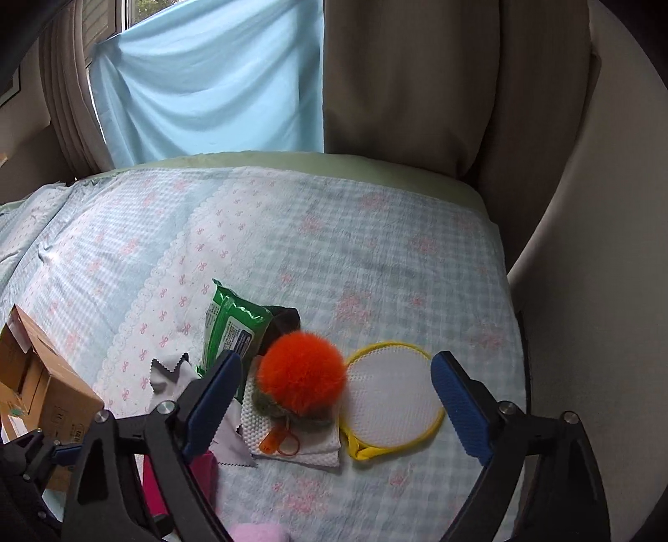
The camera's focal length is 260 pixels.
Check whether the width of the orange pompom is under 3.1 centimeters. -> No.
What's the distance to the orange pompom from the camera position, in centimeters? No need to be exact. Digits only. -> 19
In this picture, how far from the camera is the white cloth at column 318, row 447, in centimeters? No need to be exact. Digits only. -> 20
